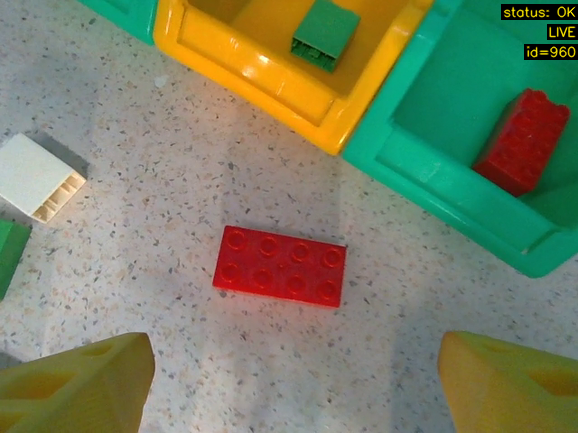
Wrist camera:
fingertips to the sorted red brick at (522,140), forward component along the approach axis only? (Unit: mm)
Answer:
136 mm
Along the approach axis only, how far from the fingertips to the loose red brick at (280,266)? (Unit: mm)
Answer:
78 mm
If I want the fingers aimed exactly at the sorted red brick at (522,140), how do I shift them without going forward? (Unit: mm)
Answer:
133 mm to the right; 24 mm up
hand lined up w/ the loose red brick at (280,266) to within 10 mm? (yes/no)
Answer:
No
